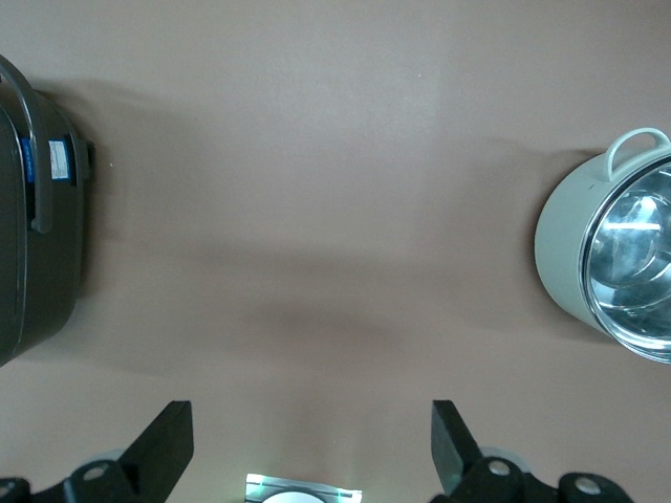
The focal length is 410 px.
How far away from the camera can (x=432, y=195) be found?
0.568 metres

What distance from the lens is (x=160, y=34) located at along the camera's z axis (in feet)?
1.725

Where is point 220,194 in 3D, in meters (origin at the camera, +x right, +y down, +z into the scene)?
(-0.166, -0.087, 0.571)

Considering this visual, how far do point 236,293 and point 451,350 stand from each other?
33.6cm

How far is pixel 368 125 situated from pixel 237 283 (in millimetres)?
293

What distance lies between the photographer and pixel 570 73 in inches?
20.91

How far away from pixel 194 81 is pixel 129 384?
0.468m

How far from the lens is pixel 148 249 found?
58.9 centimetres

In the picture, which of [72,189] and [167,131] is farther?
[167,131]

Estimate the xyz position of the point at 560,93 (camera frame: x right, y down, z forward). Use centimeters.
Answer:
(29.5, -21.7, 53.7)

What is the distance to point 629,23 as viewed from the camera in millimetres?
517

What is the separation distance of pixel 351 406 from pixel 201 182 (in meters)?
0.407

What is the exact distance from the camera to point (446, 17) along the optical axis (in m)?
0.518

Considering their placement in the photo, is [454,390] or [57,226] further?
[454,390]

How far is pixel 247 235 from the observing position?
58.3 centimetres

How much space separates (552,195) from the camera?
54.5cm
